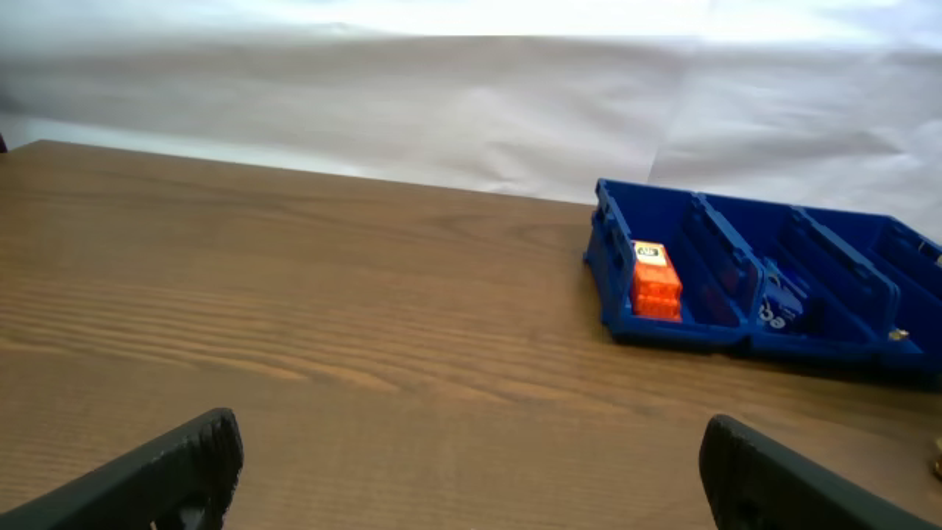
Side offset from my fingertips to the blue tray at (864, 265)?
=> 302mm to the right
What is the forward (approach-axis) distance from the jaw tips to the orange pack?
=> 285mm
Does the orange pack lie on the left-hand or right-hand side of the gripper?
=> right
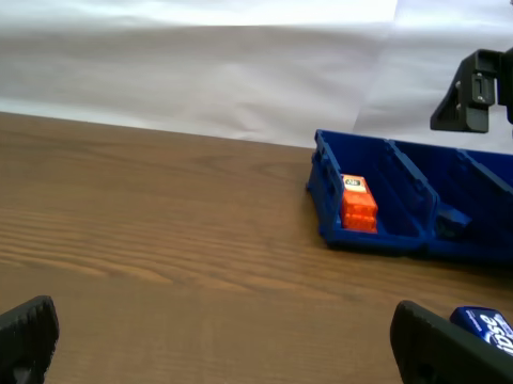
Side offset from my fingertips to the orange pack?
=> 143mm to the right
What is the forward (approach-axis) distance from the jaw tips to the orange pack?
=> 286mm
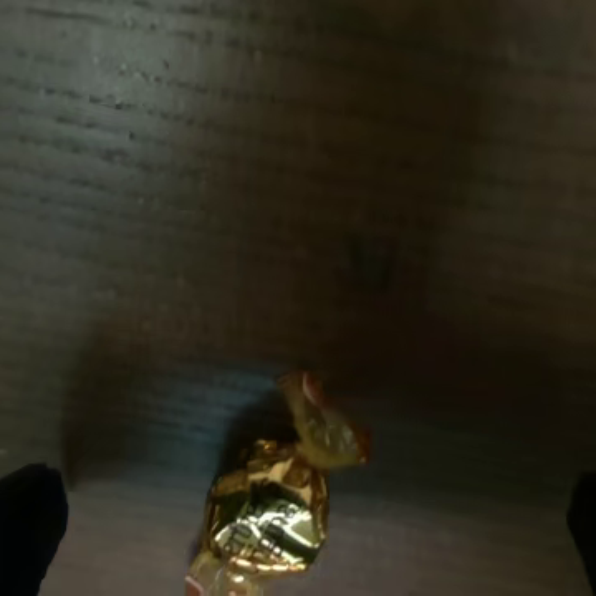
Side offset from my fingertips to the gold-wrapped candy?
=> 9mm to the left
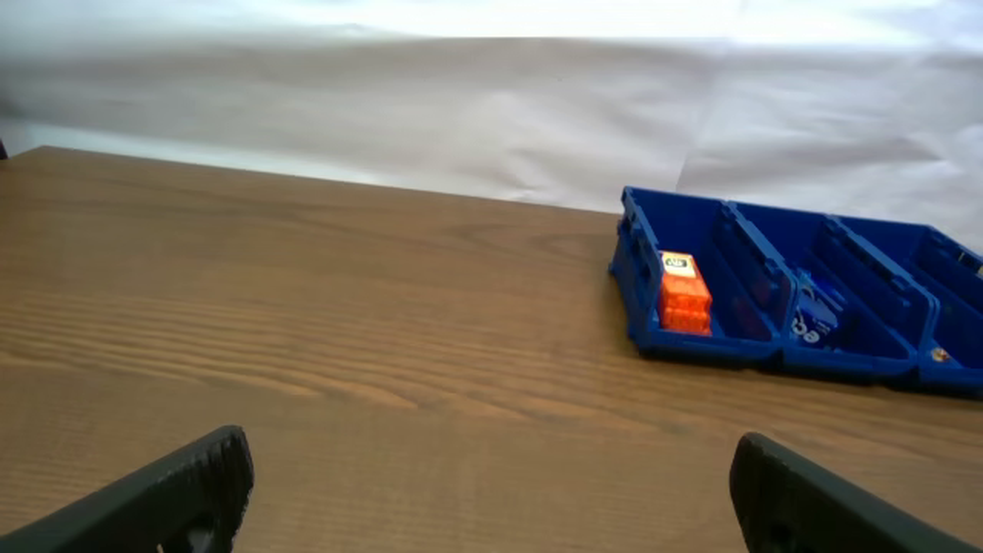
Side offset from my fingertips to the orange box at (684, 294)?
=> 143mm to the right
